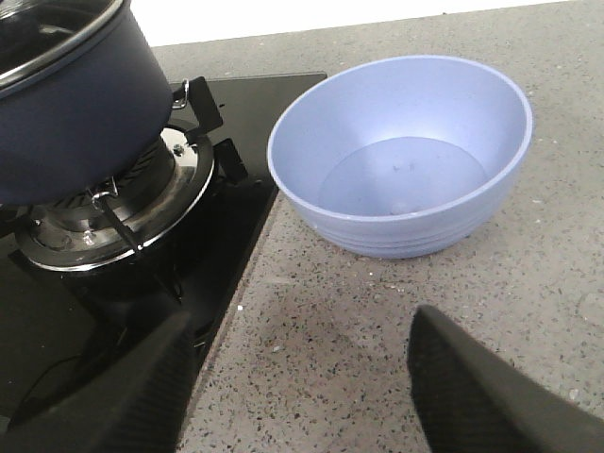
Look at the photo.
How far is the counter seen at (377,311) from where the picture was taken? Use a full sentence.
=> By my estimate, the counter seen at (377,311) is 26.8 centimetres from the camera.
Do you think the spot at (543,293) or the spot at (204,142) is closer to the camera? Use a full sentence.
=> Of the spot at (543,293) and the spot at (204,142), the one in front from the camera's view is the spot at (543,293).
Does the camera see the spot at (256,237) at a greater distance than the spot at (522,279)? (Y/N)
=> Y
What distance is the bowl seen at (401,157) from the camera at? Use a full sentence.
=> The bowl seen at (401,157) appears at a camera distance of 33.0 centimetres.
